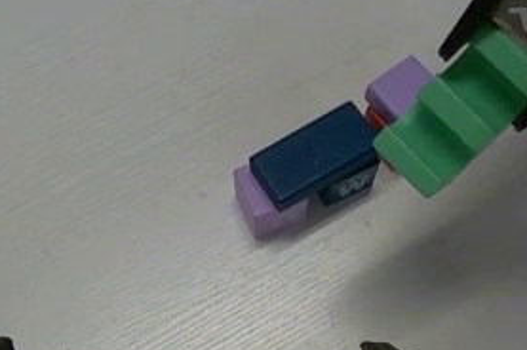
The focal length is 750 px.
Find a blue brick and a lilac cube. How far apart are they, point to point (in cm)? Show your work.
Blue brick: at (326, 151), depth ≈ 36.5 cm
Lilac cube: at (398, 90), depth ≈ 37.2 cm
Offset across the image ≈ 4.9 cm
Depth offset = 37.2 - 36.5 = 0.7 cm
Total distance = √(offset across the image² + depth offset²) = √(4.9² + 0.7²) = 4.9 cm
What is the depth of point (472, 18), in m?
0.25
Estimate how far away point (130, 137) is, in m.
0.42
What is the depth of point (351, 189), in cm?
39.3
